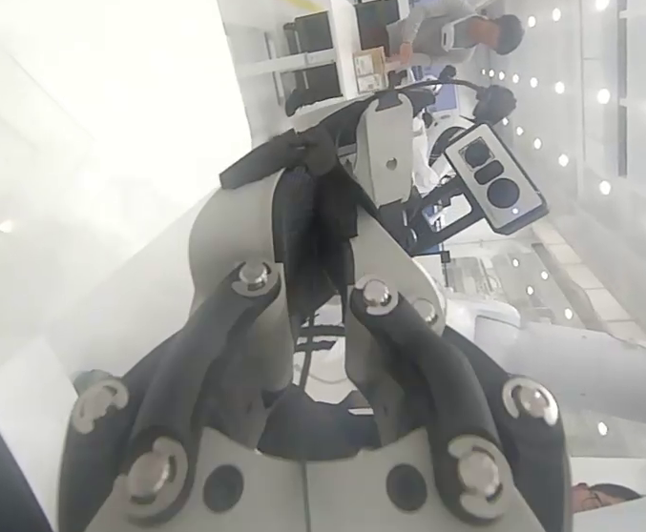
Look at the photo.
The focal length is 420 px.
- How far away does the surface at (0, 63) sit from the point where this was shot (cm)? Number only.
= 26.6
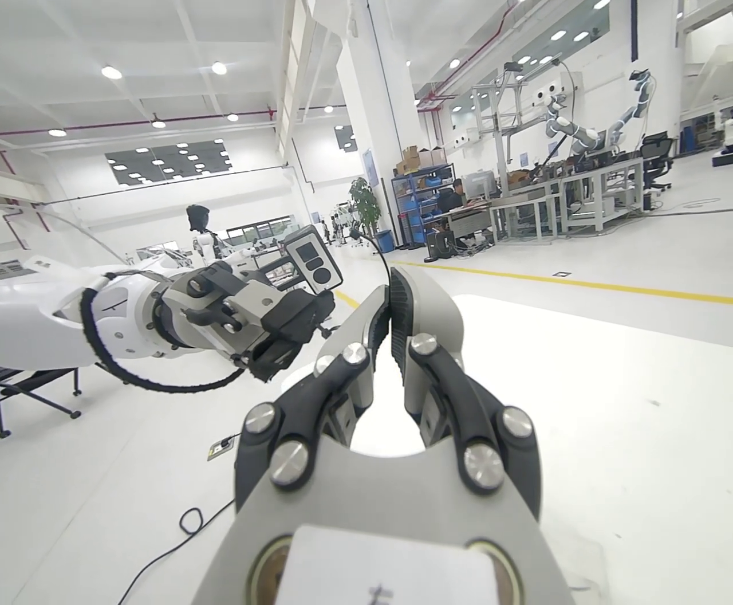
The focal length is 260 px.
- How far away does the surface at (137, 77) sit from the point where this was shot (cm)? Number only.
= 452.6
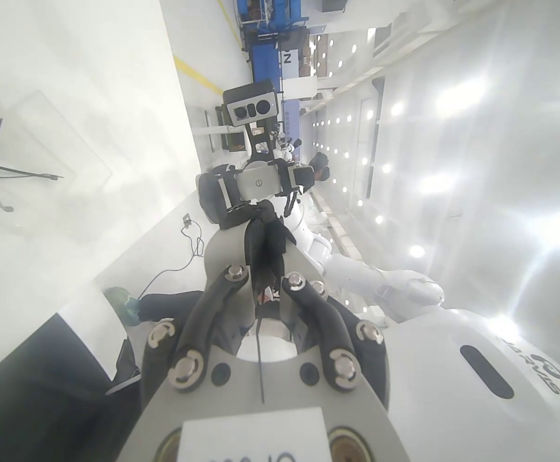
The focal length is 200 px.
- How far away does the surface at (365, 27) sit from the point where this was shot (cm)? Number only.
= 444.3
